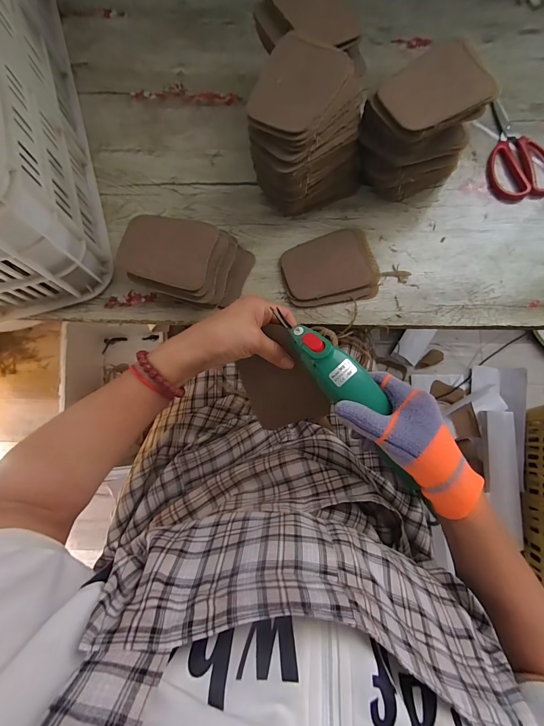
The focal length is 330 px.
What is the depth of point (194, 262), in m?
0.399
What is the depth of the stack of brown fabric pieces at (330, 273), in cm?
46.0
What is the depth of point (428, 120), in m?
0.387
